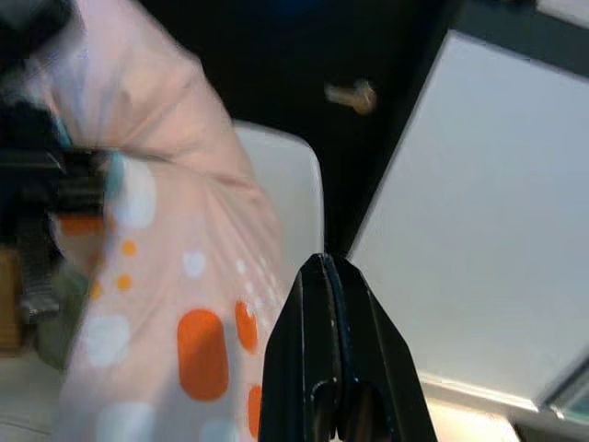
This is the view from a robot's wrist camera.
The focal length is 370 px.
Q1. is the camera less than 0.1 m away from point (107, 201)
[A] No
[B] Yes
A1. A

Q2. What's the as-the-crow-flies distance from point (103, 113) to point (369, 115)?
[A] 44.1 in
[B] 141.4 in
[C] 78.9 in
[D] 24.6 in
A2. D

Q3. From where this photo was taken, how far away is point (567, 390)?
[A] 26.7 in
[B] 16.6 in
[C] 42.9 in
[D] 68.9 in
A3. C

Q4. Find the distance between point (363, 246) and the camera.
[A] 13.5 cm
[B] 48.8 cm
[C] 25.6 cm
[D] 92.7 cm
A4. D

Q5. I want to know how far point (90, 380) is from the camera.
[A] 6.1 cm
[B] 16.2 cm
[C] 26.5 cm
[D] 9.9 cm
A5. B

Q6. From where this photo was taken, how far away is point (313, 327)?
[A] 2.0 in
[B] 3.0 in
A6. B

